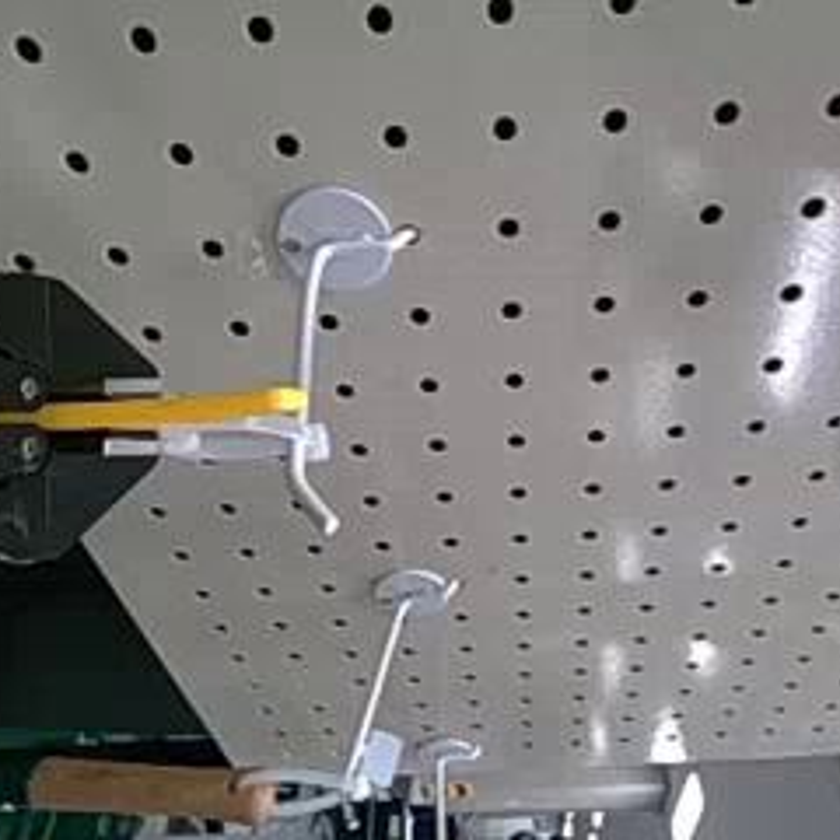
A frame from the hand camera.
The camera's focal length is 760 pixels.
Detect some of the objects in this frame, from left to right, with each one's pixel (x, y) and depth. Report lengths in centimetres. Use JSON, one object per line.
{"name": "wooden handled tool", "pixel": [61, 782], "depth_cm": 28.1}
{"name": "white metal hook", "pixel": [316, 225], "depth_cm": 21.6}
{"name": "white metal hook", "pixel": [411, 593], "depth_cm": 33.8}
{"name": "white metal hook", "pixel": [442, 750], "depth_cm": 45.0}

